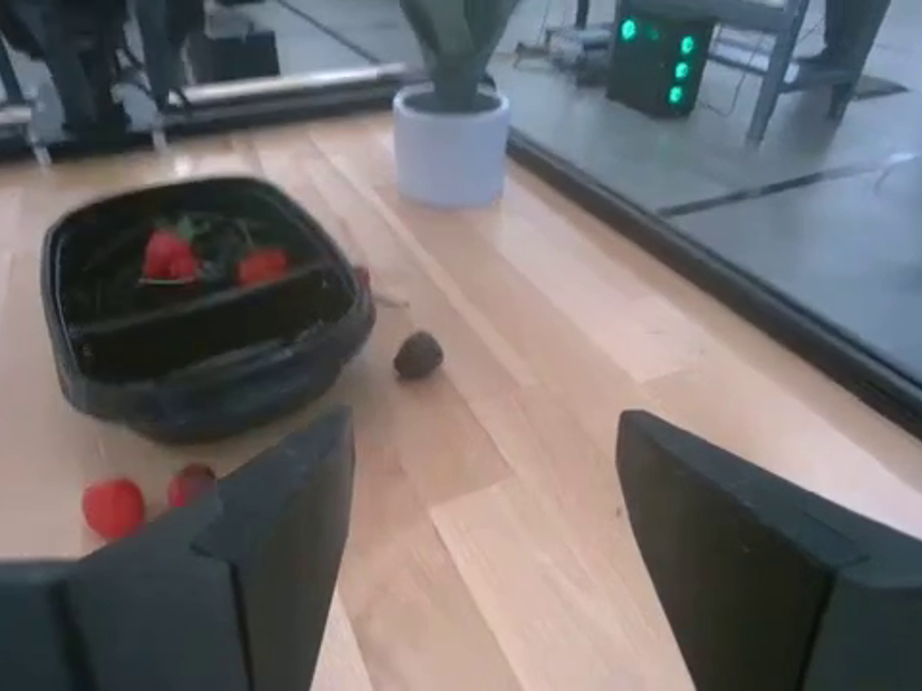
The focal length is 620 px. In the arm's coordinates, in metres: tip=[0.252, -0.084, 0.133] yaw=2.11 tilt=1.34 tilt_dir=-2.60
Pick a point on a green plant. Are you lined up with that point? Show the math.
Green plant: at (458, 27)
Where the gripper would land if lowered straight down: below the image
Offset right in the image ≈ 0.012 m
Offset up in the image ≈ 0.415 m
Image right, in the arm's axes = (cos(yaw), sin(yaw)) = (cos(2.11), sin(2.11)) = (-0.513, 0.858)
Image up, in the arm's axes = (-sin(yaw), cos(yaw)) = (-0.858, -0.513)
Move = offset right × image right + offset up × image up = 0.012 × (-0.513, 0.858) + 0.415 × (-0.858, -0.513) = (-0.362, -0.203) m
Goal = tip + move = (0.252, -0.084) + (-0.362, -0.203) = (-0.110, -0.287) m
Distance to move = √((-0.362)² + (-0.203)²) = 0.415 m
Lined up (within 0.02 m)? 0.415 ≥ 0.02, so no
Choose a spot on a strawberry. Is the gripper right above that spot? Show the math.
Strawberry: at (112, 501)
Where the gripper would land if lowered straight down: below the image
Offset right in the image ≈ -0.144 m
Offset up in the image ≈ 0.097 m
Image right, in the arm's axes = (cos(yaw), sin(yaw)) = (cos(2.11), sin(2.11)) = (-0.513, 0.858)
Image up, in the arm's axes = (-sin(yaw), cos(yaw)) = (-0.858, -0.513)
Move = offset right × image right + offset up × image up = -0.144 × (-0.513, 0.858) + 0.097 × (-0.858, -0.513) = (-0.009, -0.173) m
Goal = tip + move = (0.252, -0.084) + (-0.009, -0.173) = (0.243, -0.257) m
Distance to move = √((-0.009)² + (-0.173)²) = 0.173 m
Lined up (within 0.02 m)? 0.173 ≥ 0.02, so no
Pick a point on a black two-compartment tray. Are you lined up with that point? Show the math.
Black two-compartment tray: at (214, 384)
Where the gripper would land if lowered straight down: below the image
Offset right in the image ≈ -0.105 m
Offset up in the image ≈ 0.134 m
Image right, in the arm's axes = (cos(yaw), sin(yaw)) = (cos(2.11), sin(2.11)) = (-0.513, 0.858)
Image up, in the arm's axes = (-sin(yaw), cos(yaw)) = (-0.858, -0.513)
Move = offset right × image right + offset up × image up = -0.105 × (-0.513, 0.858) + 0.134 × (-0.858, -0.513) = (-0.061, -0.159) m
Goal = tip + move = (0.252, -0.084) + (-0.061, -0.159) = (0.191, -0.243) m
Distance to move = √((-0.061)² + (-0.159)²) = 0.170 m
Lined up (within 0.02 m)? 0.170 ≥ 0.02, so no
